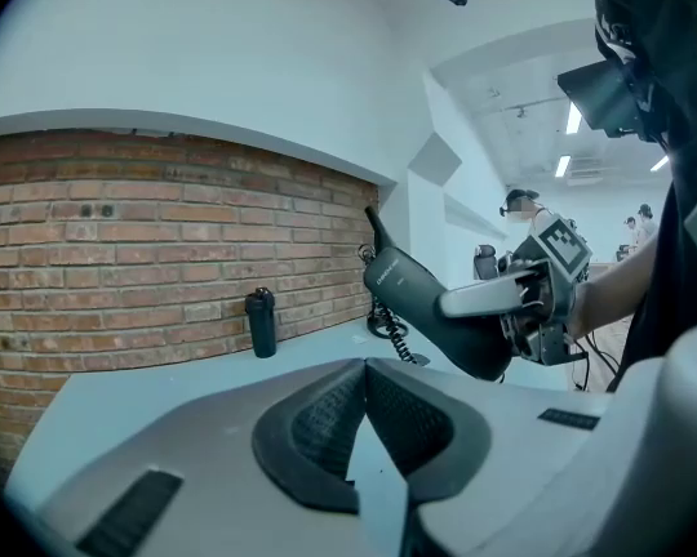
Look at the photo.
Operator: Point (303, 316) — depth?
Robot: About 75.1 cm.
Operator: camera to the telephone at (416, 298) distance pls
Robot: About 17.9 cm.
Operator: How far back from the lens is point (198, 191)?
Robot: About 47.6 cm.
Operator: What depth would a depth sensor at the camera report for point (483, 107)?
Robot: About 173.6 cm.
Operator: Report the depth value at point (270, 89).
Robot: About 43.2 cm.
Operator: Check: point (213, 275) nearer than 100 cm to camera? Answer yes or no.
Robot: Yes.
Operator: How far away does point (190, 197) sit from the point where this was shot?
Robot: About 46.5 cm.
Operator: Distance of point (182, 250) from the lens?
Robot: About 47.2 cm.
